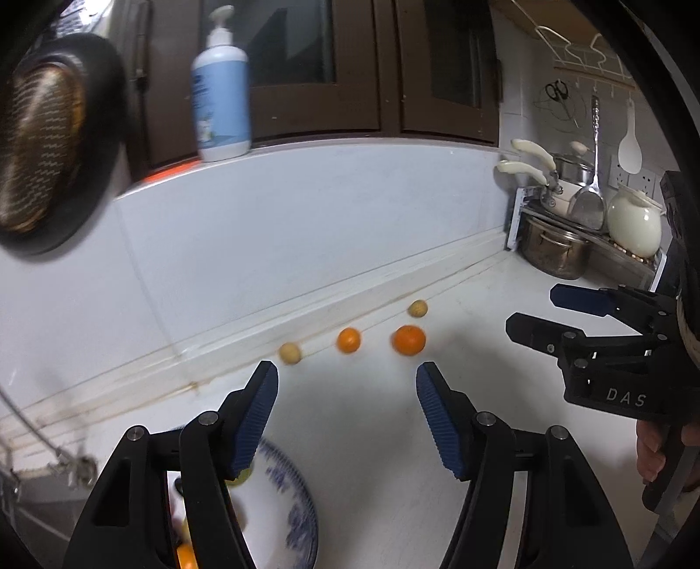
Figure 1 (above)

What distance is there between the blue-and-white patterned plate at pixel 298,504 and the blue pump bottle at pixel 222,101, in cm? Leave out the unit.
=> 37.6
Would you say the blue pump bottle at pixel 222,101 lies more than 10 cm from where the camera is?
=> yes
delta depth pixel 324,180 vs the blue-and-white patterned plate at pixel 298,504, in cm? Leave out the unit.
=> 11.4
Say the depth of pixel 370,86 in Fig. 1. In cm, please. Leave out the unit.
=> 31.6
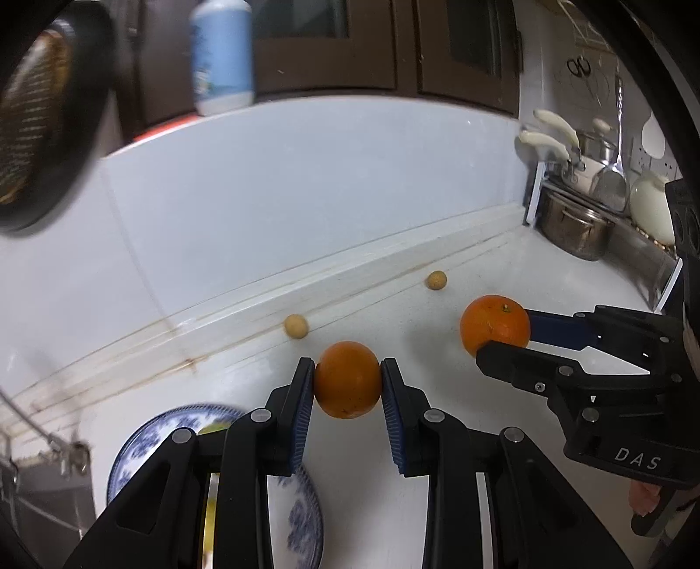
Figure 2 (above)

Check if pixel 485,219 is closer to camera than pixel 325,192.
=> no
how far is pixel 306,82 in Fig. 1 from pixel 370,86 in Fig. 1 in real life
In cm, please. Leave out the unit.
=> 10.2
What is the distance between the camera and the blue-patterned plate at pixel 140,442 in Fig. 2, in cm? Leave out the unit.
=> 18.1
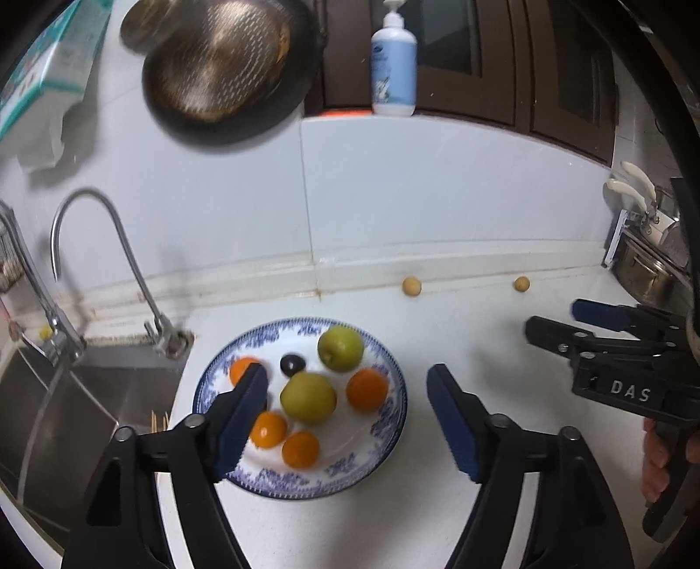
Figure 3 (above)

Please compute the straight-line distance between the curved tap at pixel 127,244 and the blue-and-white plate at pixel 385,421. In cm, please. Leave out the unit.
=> 33.4
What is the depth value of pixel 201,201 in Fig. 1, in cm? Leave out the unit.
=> 22.7
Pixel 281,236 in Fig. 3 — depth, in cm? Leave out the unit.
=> 35.7
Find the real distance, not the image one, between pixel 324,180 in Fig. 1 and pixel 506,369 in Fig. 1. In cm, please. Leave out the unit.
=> 32.7
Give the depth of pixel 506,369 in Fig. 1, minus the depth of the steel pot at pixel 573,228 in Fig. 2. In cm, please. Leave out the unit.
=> -10.1
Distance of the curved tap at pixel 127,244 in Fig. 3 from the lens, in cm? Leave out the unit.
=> 22.8
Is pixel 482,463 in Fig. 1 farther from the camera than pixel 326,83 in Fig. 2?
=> no
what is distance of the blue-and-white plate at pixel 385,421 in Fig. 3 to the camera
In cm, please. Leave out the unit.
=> 22.4
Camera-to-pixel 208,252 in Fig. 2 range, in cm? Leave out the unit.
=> 24.3
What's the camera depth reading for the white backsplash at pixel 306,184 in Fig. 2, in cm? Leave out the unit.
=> 25.9
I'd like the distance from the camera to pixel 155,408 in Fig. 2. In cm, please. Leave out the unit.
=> 22.6
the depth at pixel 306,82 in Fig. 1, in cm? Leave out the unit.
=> 27.7
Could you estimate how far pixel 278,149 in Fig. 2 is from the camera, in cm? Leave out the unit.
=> 22.2
